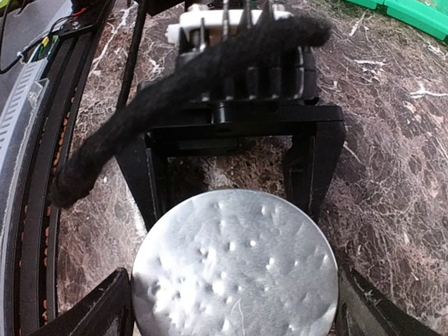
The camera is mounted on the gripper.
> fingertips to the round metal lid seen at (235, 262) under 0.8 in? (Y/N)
Y
